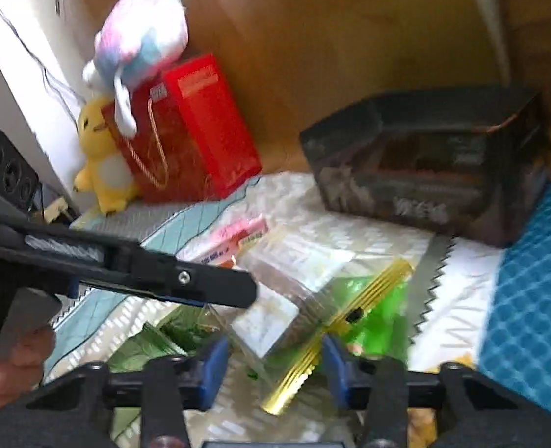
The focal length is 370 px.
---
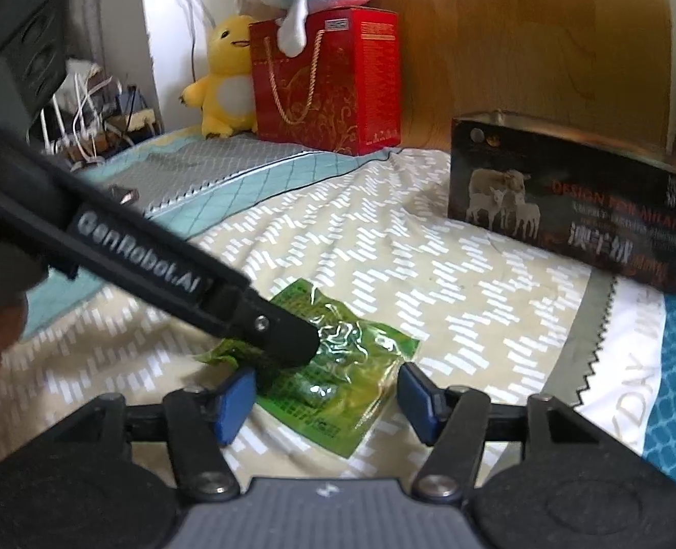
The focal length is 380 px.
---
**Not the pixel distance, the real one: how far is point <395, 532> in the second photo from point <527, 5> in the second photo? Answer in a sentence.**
That's roughly 0.447 metres.

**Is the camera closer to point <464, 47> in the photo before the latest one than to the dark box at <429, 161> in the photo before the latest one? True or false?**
False.

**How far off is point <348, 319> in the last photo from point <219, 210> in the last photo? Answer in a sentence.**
It comes to 0.207 metres.

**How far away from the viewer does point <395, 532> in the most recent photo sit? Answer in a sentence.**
I'd estimate 0.044 metres.

